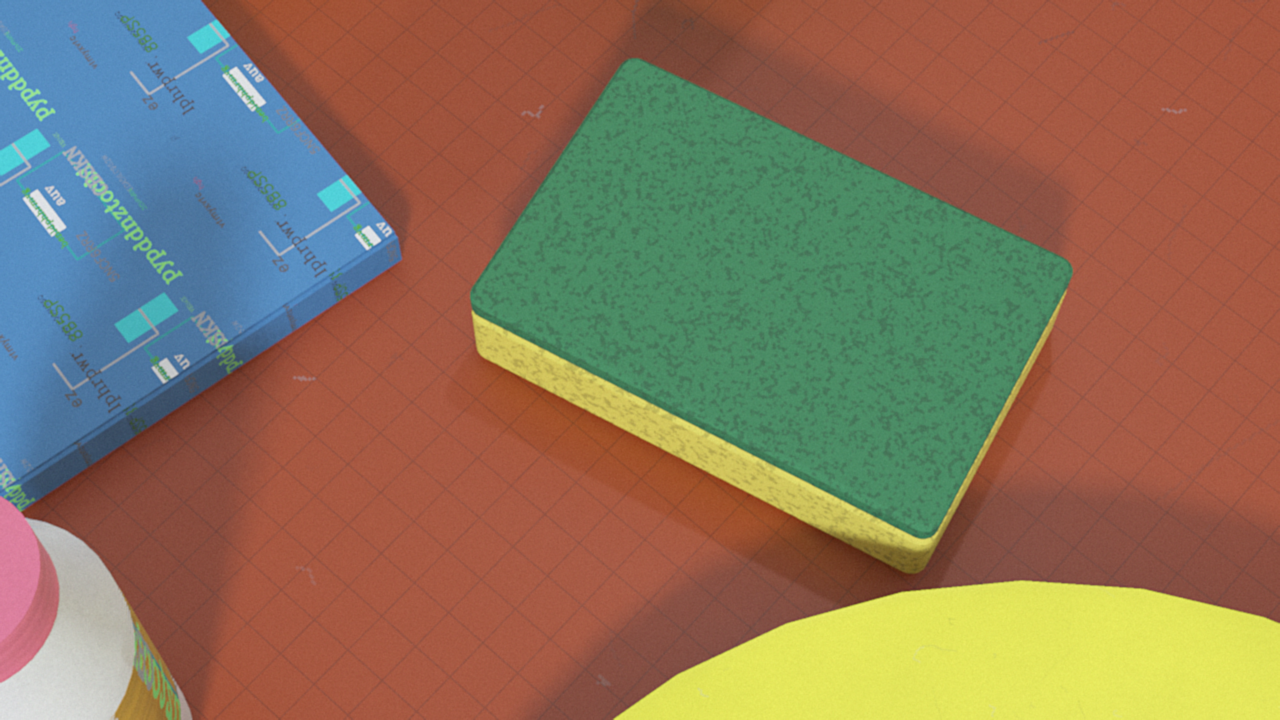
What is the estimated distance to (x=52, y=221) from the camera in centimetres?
46.4

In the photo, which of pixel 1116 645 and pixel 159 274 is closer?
pixel 1116 645

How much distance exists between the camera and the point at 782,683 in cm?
40.9

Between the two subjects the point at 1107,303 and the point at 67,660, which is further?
the point at 1107,303

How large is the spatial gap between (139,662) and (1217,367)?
0.751ft

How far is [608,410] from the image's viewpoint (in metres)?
0.449

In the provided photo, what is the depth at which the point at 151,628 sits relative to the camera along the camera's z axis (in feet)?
1.430

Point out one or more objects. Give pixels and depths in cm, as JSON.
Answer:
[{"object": "sponge", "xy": [770, 311], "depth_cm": 43.8}]

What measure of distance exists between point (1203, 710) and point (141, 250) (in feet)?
0.762

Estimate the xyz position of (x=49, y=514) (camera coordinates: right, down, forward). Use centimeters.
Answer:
(-11.9, 3.1, 44.6)

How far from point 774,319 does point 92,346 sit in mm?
139

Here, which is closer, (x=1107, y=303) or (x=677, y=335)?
(x=677, y=335)

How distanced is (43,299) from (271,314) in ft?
0.155

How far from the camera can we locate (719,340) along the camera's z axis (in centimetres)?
43.5

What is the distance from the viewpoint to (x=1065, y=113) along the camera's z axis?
0.489 meters

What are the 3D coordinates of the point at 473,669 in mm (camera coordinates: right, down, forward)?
(-33, 61, 432)

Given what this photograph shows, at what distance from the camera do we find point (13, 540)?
0.340 meters

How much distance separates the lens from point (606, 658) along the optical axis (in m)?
0.434
